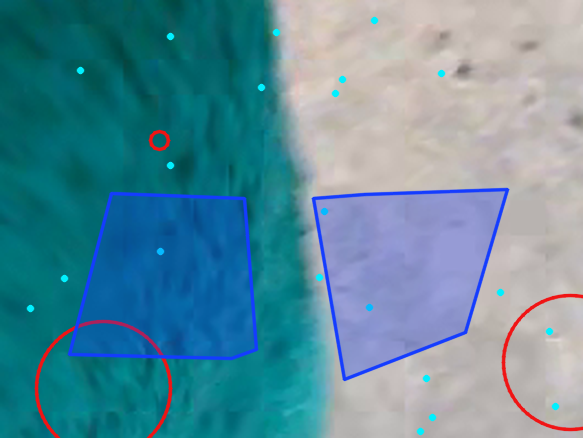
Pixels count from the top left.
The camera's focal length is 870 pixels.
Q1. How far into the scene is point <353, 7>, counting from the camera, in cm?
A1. Depth: 51.1 cm.

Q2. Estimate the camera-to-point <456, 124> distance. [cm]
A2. Estimated at 52.1 cm.

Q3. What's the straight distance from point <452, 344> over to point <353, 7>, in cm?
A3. roughly 21.3 cm

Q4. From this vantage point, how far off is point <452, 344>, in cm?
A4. Around 54.2 cm.

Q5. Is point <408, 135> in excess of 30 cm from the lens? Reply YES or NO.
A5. YES.

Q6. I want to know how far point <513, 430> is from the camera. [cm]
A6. It's about 54.9 cm away.

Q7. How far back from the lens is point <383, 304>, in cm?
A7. Looks like 54.0 cm.

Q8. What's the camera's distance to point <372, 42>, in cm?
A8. Its depth is about 51.4 cm.

